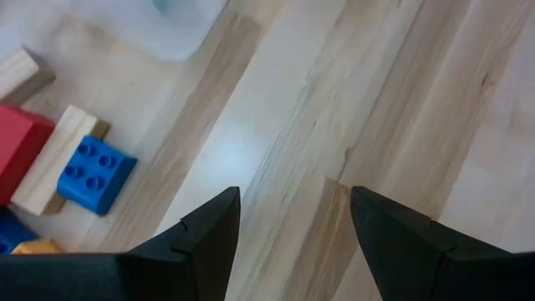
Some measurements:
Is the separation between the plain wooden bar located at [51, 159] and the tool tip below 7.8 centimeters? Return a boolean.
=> False
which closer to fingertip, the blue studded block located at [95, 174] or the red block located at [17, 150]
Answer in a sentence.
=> That's the blue studded block.
